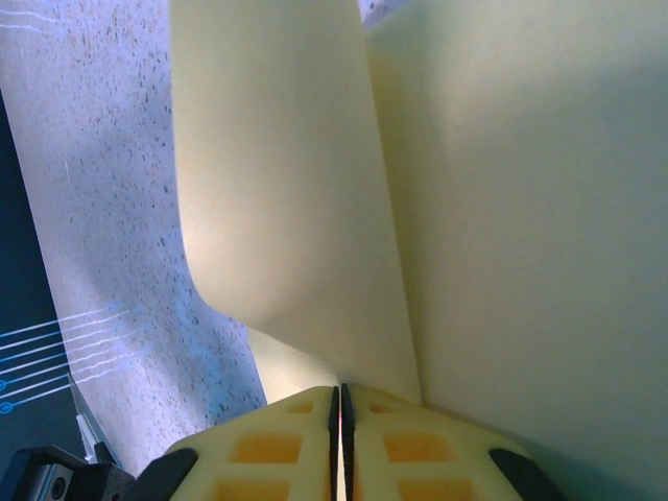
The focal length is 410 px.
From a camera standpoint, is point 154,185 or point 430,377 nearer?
point 430,377

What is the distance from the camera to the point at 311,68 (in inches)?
2.80

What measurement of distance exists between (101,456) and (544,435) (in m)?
0.57

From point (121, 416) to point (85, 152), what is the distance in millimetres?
234

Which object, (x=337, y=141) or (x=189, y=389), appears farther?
(x=189, y=389)

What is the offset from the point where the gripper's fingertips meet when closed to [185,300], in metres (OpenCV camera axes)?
(-0.065, -0.016, 0.078)

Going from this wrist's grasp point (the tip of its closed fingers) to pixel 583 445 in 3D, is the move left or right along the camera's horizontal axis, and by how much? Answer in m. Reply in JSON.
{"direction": "right", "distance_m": 0.035}

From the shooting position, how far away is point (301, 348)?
99mm

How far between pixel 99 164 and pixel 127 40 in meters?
0.10

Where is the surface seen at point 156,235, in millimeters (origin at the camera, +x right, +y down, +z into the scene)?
(-80, -9, 182)

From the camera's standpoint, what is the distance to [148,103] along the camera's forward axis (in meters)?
0.16

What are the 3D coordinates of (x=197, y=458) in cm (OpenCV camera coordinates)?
(-2.1, 3.1, 6.1)

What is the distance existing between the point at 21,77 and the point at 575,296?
49.8 centimetres

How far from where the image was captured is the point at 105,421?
43.9cm

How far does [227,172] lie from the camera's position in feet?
0.29

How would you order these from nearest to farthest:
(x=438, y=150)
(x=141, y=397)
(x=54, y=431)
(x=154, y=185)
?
(x=438, y=150), (x=154, y=185), (x=141, y=397), (x=54, y=431)

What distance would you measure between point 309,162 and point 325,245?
16 mm

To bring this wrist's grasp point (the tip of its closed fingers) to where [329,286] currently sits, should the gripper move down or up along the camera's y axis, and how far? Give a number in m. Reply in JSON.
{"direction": "up", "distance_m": 0.028}

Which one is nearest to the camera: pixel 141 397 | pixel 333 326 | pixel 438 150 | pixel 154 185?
pixel 438 150

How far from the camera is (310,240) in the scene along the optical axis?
8.2cm

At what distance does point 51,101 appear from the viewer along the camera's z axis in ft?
0.98

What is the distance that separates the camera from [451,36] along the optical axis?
61mm

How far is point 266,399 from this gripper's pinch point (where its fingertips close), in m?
0.05

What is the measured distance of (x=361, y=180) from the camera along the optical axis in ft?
0.24

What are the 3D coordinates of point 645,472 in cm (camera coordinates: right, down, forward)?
(4.1, 2.9, 5.4)

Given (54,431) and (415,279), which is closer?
(415,279)

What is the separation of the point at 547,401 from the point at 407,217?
3.7 cm
